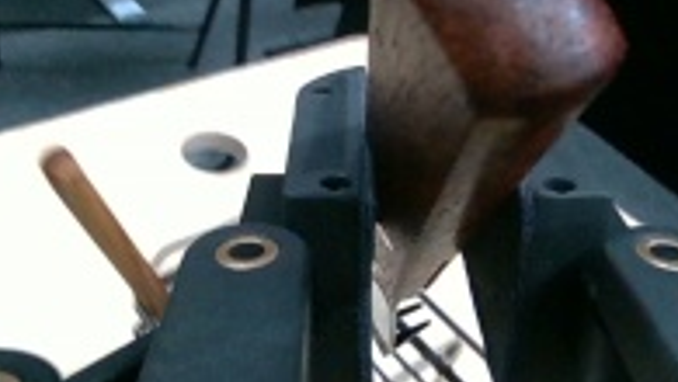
The distance separating the wooden handle at (478,67) and pixel (252,161) is roughly 20 inches.
Along the camera's viewing axis, pixel (307,36) is 73 inches out.
Pixel (102,92) has a depth from the camera of 62 inches.
The wooden handle at (478,67) lies at roughly 2 inches from the camera.
